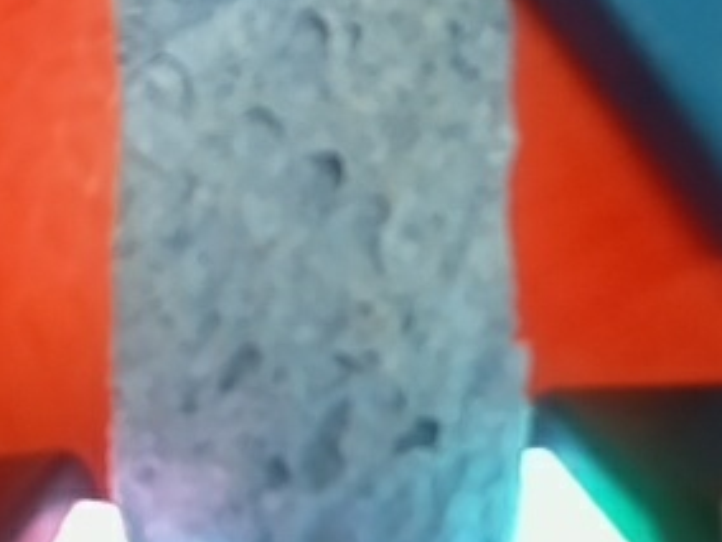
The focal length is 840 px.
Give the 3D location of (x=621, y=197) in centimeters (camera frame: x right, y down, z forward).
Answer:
(3.5, -1.0, 11.5)

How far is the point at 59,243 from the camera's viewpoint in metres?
0.102

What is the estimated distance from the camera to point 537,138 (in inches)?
4.43

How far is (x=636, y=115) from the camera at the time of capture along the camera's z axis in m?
0.109

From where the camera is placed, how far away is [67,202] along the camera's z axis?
103mm

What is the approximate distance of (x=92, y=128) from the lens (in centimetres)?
10.4

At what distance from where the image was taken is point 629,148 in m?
0.114

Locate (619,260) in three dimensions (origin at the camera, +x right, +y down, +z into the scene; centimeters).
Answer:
(3.5, -0.1, 11.4)

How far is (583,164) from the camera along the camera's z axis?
0.373ft

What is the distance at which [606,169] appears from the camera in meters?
0.114

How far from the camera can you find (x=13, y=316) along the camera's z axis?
0.101 m
